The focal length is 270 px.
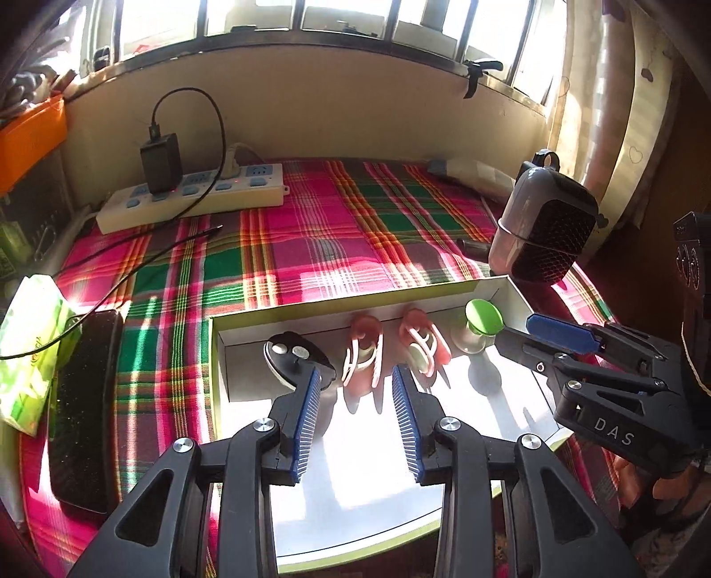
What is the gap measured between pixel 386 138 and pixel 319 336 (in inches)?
15.03

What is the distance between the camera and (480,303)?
0.651ft

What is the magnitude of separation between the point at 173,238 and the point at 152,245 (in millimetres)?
26

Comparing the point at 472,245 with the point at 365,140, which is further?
the point at 365,140

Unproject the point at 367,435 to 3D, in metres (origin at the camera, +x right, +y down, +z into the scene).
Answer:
(0.007, 0.082, 0.155)

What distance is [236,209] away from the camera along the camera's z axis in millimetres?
283

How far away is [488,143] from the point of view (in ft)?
1.47

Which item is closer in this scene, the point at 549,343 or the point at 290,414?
the point at 290,414

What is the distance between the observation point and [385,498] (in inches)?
5.14

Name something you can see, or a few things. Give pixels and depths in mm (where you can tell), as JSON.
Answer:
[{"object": "black key fob", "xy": [295, 358], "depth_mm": 155}, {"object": "white power strip", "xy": [191, 198], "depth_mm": 254}, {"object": "green-capped jar", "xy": [481, 318], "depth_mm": 189}, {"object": "green tissue pack", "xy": [29, 347]}]

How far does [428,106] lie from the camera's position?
0.37 m

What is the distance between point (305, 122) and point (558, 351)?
1.398 ft

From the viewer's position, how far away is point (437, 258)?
276mm

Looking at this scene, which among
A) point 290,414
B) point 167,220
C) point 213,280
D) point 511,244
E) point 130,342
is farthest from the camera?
point 167,220

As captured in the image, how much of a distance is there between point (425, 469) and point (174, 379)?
17.0cm

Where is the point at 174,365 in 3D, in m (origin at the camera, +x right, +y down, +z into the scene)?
(-0.127, 0.045, 0.159)

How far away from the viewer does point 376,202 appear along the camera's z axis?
0.34 metres

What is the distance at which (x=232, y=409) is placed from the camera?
0.486ft
